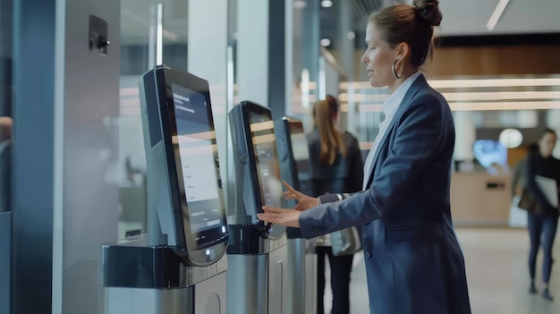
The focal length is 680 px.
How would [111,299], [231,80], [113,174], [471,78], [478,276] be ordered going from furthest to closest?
1. [471,78]
2. [478,276]
3. [231,80]
4. [113,174]
5. [111,299]

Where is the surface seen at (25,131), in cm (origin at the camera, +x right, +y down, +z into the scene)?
(-77, -8, 206)

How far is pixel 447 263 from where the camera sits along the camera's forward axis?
202cm

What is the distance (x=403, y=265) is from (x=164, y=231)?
27.9 inches

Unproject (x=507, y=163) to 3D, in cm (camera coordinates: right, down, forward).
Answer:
(436, 12, 1306)

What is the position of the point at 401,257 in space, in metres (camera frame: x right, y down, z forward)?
(0.35, 0.29, 1.99)

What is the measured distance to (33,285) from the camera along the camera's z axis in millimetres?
2051

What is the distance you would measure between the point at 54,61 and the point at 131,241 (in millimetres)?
627

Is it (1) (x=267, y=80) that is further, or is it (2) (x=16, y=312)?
(1) (x=267, y=80)

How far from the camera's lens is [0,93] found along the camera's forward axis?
2.01 meters

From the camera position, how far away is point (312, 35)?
7.85 meters

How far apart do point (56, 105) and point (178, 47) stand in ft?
4.42

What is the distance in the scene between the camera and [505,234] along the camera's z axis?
488 inches

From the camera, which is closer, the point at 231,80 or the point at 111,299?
the point at 111,299

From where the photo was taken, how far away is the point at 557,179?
7.44 m

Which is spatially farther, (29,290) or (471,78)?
(471,78)

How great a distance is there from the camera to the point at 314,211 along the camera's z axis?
2055mm

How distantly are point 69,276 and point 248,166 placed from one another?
0.82 metres

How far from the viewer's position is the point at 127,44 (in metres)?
2.71

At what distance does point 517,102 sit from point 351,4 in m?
5.13

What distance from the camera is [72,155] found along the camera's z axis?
215 centimetres

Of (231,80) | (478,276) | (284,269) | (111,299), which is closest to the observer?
(111,299)

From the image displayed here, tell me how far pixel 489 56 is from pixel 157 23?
10621mm
